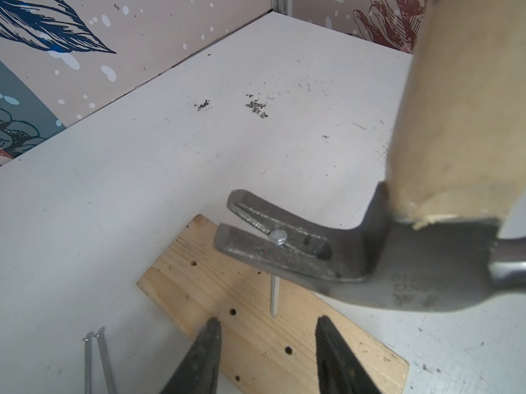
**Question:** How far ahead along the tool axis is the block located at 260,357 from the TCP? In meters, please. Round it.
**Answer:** Along where the gripper points, the separation between its tips and the block located at 260,357 is 0.03 meters.

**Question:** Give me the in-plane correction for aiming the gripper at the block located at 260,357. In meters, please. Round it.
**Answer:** The lateral and vertical move bringing the gripper in line with the block located at 260,357 is 0.00 meters to the left and 0.08 meters down.

